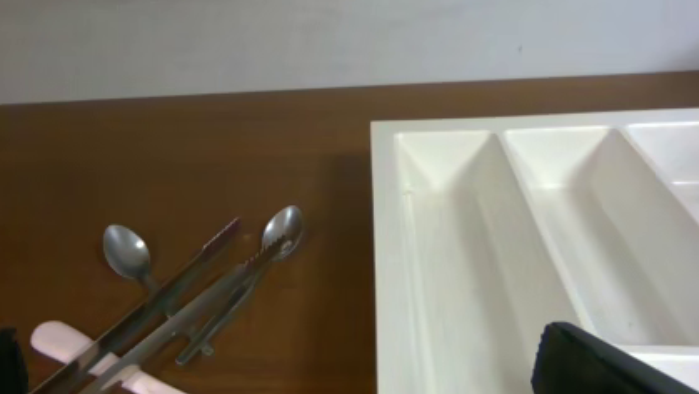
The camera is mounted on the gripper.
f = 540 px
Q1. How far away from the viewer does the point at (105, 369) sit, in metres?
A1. About 0.295 metres from the camera.

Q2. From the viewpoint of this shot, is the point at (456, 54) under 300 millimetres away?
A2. no

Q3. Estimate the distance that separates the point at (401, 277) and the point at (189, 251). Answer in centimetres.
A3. My estimate is 16.6 centimetres.

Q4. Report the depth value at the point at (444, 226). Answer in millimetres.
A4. I'd estimate 397 millimetres.

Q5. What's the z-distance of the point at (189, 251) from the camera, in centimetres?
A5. It's about 38.0 centimetres away.

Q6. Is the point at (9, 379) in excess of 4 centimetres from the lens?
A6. yes

